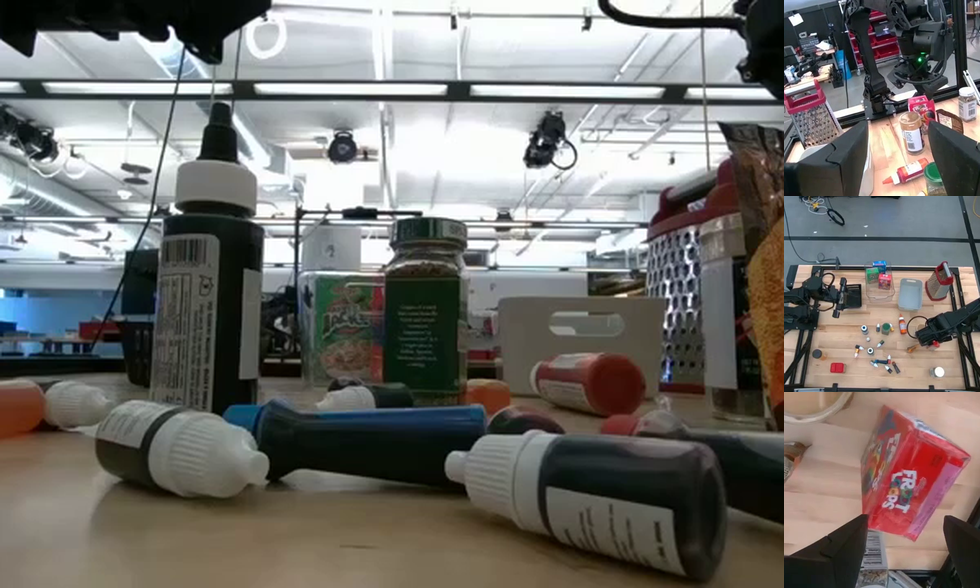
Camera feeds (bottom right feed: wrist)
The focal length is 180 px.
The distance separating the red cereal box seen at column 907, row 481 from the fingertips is 25mm.
